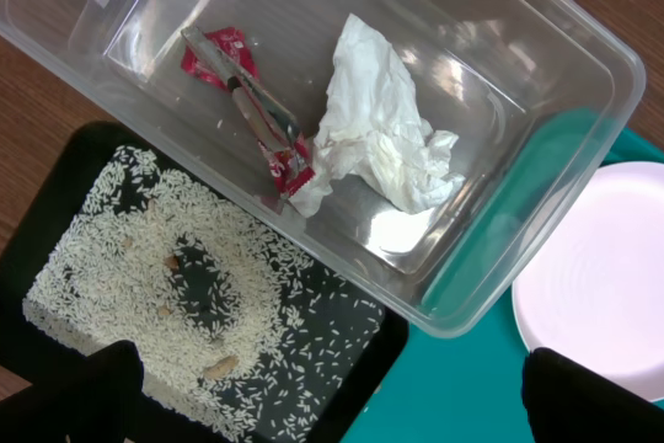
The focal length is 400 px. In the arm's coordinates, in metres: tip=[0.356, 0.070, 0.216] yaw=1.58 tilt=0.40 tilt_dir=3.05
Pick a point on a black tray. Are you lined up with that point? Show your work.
Black tray: pixel (6, 339)
Spot straight below the gripper: (322, 250)
Offset right in the picture ≈ -0.237 m
Offset up in the picture ≈ -0.067 m
Picture right, in the arm's axes = (cos(yaw), sin(yaw)) = (cos(1.58), sin(1.58)) = (-0.009, 1.000)
Picture up, in the arm's axes = (-sin(yaw), cos(yaw)) = (-1.000, -0.009)
Move = offset right × picture right + offset up × picture up = -0.237 × (-0.009, 1.000) + (-0.067) × (-1.000, -0.009) = (0.069, -0.236) m
New position = tip + move = (0.356, 0.070) + (0.069, -0.236) = (0.425, -0.166) m
Distance to move = √(0.069² + (-0.236)²) = 0.246 m
Lined up (within 0.02 m)? 0.246 ≥ 0.02, so no
